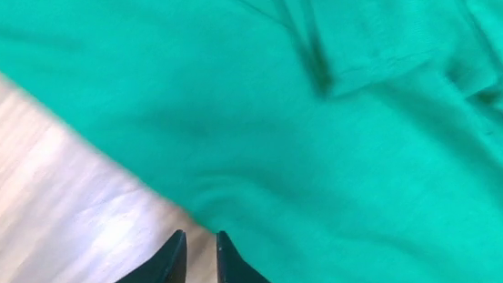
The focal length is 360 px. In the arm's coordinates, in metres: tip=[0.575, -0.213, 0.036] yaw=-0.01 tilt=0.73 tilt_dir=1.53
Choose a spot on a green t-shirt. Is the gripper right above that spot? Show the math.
Green t-shirt: pixel (330, 107)
Spot straight below the gripper: (200, 229)
Error right in the image: about 0.053 m
Error up in the image: about 0.052 m
Image right, in the arm's axes = (cos(yaw), sin(yaw)) = (cos(-0.01), sin(-0.01)) = (1.000, -0.010)
Image up, in the arm's axes = (-sin(yaw), cos(yaw)) = (0.010, 1.000)
Move = error right * image right + error up * image up = 0.053 * (1.000, -0.010) + 0.052 * (0.010, 1.000) = (0.054, 0.051) m
New position = tip + move = (0.575, -0.213) + (0.054, 0.051) = (0.629, -0.162) m
Length of the move = sqrt(0.054^2 + 0.051^2) = 0.074 m
Lined up (within 0.02 m)? 0.074 >= 0.02, so no
